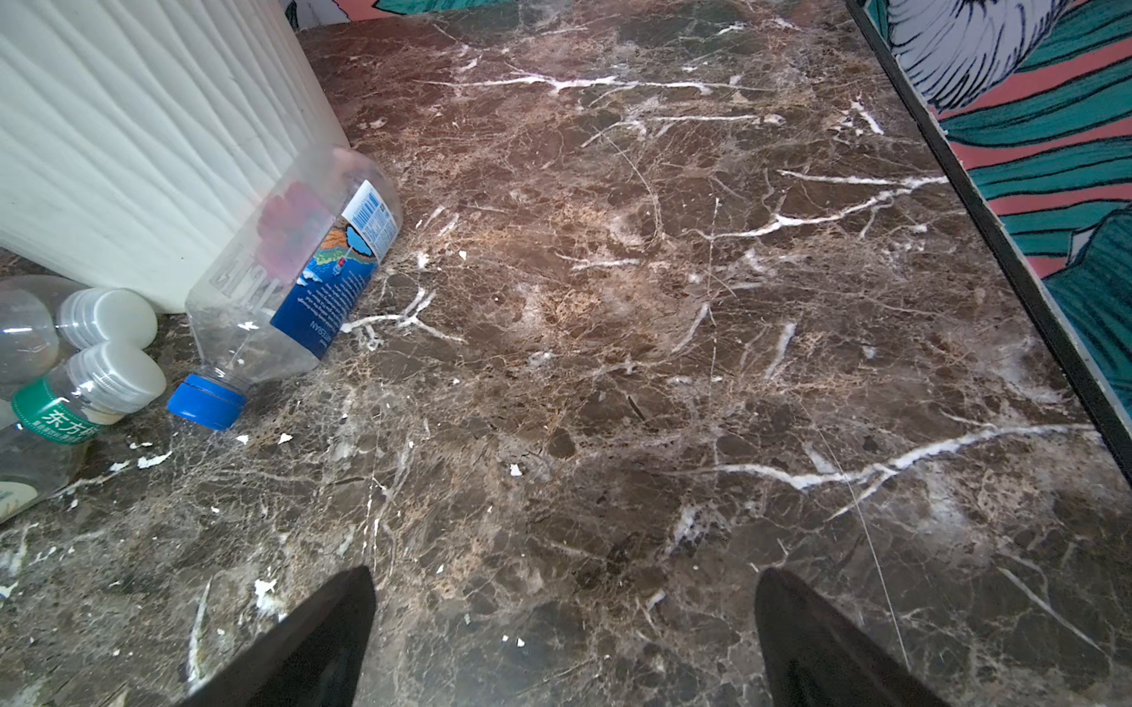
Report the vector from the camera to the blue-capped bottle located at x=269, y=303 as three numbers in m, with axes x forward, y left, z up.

0.221, 0.163, 0.033

